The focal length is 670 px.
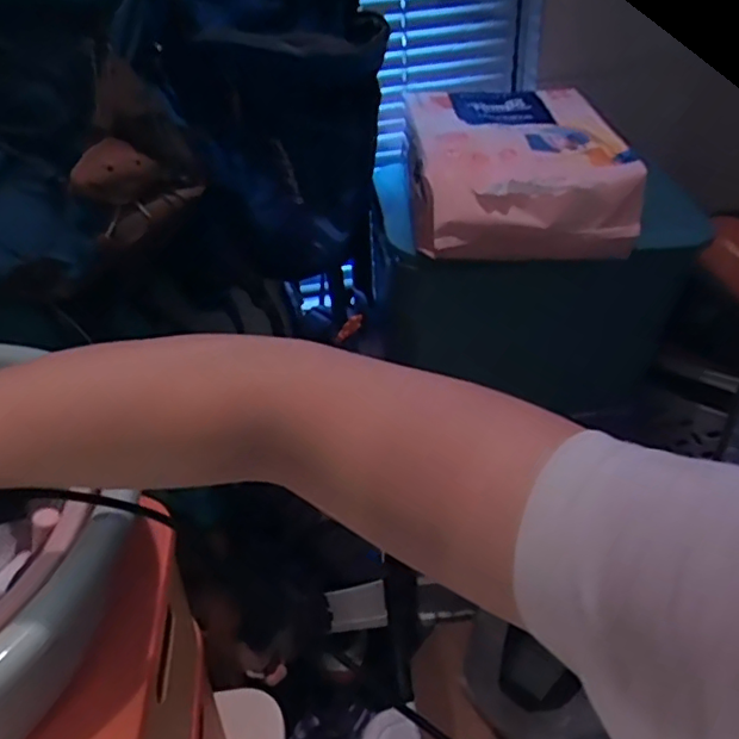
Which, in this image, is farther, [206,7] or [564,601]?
[206,7]

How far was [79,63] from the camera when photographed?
1.815ft

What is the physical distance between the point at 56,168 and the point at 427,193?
340 mm

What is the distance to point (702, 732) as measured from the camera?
0.180 meters

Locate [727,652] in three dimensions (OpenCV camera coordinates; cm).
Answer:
(9.3, 7.3, 17.3)

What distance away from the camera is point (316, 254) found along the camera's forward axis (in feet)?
2.321

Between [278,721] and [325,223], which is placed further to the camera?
[278,721]

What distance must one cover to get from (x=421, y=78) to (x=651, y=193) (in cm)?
33.7

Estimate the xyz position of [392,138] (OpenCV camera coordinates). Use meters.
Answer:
(0.031, -0.305, 0.883)

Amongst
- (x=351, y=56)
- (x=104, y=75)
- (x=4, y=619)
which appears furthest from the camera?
(x=351, y=56)

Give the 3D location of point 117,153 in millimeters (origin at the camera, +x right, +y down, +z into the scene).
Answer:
(-211, -181, 561)

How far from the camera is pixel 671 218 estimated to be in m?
0.647

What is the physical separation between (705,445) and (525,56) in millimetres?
601

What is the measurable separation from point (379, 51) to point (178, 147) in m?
0.215

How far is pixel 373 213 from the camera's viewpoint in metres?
0.794

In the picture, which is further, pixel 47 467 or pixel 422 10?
pixel 422 10

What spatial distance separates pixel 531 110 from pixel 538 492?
1.966ft

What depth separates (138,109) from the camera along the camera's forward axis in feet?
1.840

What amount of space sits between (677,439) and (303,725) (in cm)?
75.6

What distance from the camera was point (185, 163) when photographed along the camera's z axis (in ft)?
1.983

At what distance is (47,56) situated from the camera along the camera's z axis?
1.811ft

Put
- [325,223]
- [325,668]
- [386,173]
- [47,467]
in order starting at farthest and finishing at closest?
[325,668] → [386,173] → [325,223] → [47,467]

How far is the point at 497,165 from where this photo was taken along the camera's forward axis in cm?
62.3
